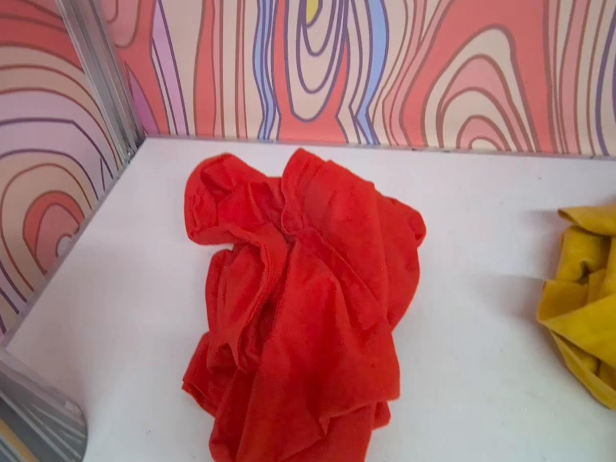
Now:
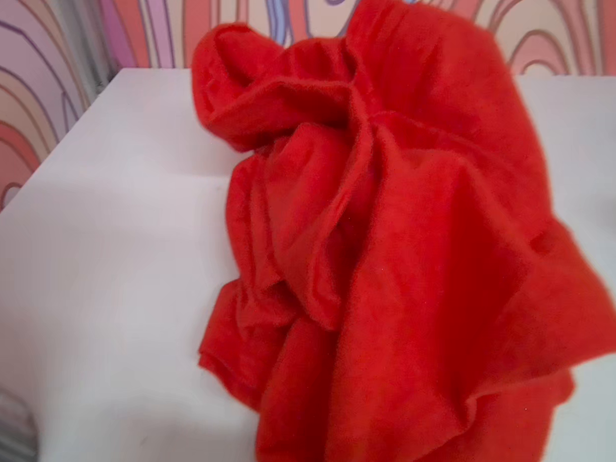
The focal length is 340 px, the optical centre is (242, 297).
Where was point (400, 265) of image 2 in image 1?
[290, 341]
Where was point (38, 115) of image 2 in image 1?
[83, 180]
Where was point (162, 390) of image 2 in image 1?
[161, 402]
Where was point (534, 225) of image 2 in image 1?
[372, 319]
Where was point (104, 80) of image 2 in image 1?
[133, 144]
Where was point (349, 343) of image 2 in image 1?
[257, 385]
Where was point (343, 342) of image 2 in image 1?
[255, 384]
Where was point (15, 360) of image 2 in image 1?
[72, 377]
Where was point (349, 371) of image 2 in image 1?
[256, 401]
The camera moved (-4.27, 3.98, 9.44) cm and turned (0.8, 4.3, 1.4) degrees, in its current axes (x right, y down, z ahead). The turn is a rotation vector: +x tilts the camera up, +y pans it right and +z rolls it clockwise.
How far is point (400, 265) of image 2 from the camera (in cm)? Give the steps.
In image 1: (290, 341)
Lens distortion: small
Without the rotation = (290, 341) rotated by (-0.8, -4.3, -1.4) degrees = (265, 345)
Disparity in x = 265 - 400 = -135 px
Pixels from centre = 265 - 242 = 23 px
Depth = (focal length * move right - pixels from centre * move ahead) / disparity = (340 * (-4.27) - 23 * 9.44) / (-135) = (-1451.8 - 217.12) / (-135) = -1668.92 / (-135) = 12.4 cm
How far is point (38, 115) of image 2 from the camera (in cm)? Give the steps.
In image 1: (83, 180)
Lens distortion: small, but non-square pixels can throw off triangulation
Depth: about 35.5 cm
